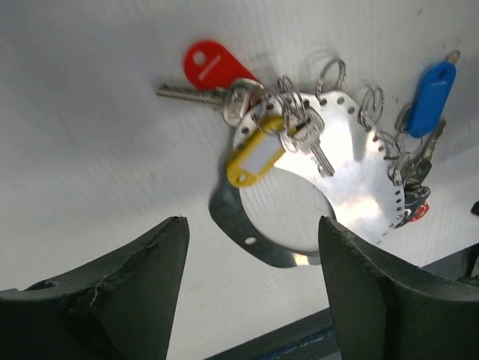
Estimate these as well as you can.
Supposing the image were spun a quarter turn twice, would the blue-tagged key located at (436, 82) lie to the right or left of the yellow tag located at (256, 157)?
left
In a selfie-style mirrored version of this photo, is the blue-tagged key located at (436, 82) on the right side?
no
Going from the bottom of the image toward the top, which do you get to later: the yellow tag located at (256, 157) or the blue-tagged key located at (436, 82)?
the blue-tagged key
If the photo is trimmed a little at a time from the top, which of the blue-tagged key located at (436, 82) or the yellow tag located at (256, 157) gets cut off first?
the blue-tagged key
